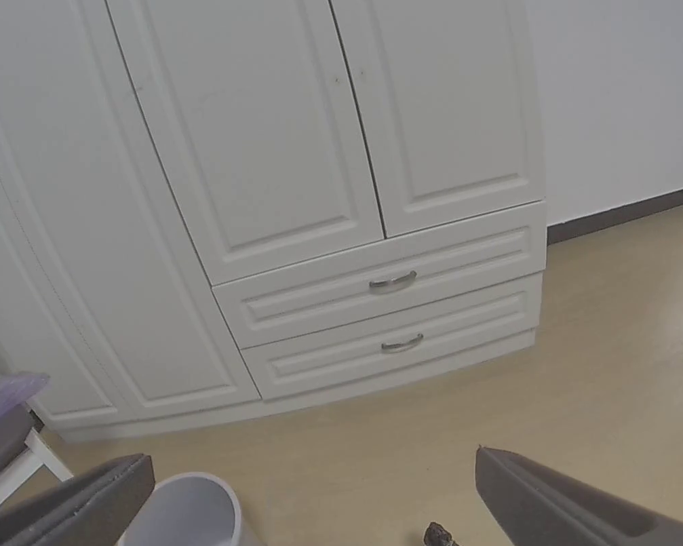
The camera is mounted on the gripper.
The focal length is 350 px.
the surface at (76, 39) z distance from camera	49 centimeters
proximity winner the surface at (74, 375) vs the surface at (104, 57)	the surface at (104, 57)
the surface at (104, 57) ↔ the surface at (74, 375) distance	83 centimeters
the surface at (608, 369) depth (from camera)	81 centimeters
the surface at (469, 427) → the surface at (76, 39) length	120 centimeters
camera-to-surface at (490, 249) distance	80 centimeters
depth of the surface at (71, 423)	89 centimeters
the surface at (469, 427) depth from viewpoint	79 centimeters
